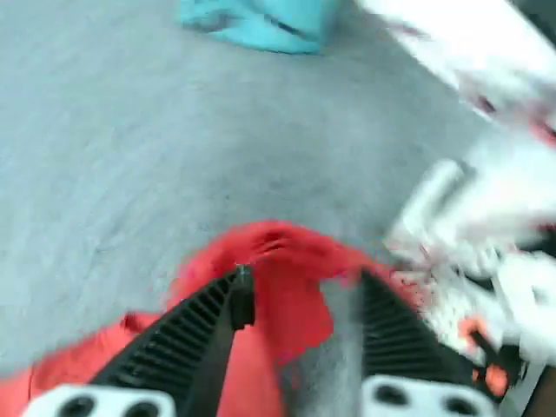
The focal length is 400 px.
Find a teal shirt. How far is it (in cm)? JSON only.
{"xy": [261, 22], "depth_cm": 37.9}
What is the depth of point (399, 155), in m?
0.348
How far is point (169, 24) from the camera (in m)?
0.399
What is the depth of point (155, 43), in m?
0.394
